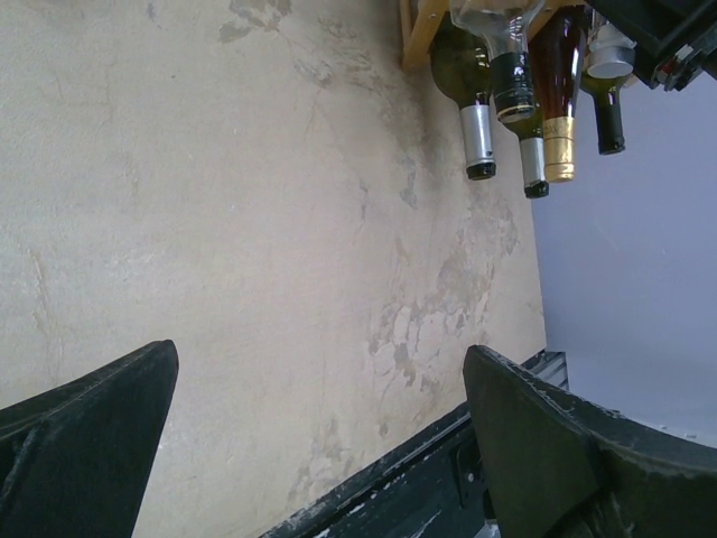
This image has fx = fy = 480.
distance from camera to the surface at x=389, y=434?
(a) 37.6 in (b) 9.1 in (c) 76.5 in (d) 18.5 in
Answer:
d
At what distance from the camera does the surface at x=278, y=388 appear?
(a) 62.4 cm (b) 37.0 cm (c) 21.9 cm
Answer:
b
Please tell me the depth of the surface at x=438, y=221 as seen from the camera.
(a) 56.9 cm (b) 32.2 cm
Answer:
a
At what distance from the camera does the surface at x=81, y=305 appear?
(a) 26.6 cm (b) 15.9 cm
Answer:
a
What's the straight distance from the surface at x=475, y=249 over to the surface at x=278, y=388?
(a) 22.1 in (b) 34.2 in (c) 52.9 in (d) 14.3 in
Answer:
d
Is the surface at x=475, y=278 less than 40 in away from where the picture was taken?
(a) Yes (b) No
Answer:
a
